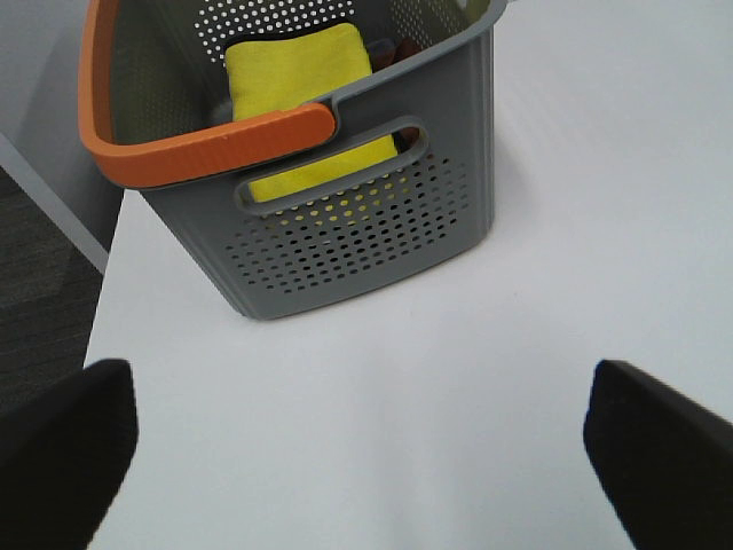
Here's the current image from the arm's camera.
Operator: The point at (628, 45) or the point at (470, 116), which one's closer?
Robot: The point at (470, 116).
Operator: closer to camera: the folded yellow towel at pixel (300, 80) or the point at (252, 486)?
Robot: The point at (252, 486).
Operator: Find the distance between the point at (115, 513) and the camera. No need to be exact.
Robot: Roughly 376 mm.
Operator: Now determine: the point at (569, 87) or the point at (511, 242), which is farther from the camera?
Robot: The point at (569, 87).
